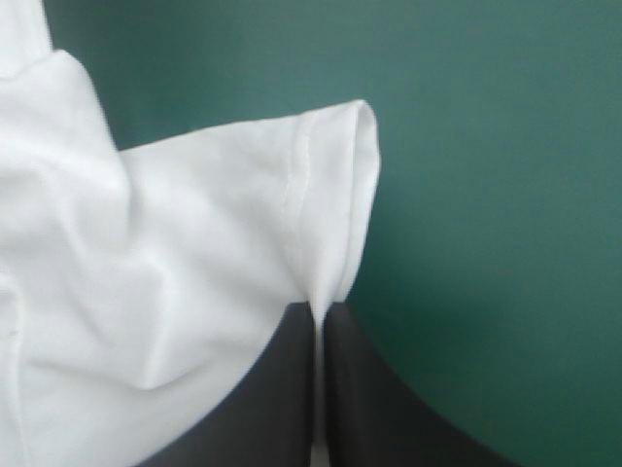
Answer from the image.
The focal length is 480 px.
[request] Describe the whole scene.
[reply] A piece of white fabric with soft folds lies over a plain dark green surface. Dark gripper fingers reach in from the bottom edge, at the fabric's edge. The rest of the green surface in view looks empty.
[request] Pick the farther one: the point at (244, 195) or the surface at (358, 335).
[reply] the point at (244, 195)
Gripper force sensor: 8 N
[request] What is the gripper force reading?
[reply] The gripper force sensor reads 8 N.
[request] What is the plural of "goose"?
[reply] Geese
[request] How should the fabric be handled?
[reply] Pinch it gently near an edge and lift slowly so it doesn't bunch up or slip.
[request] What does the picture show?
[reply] It shows a close-up of dark gripper fingers at the edge of a white cloth on a dark green surface.
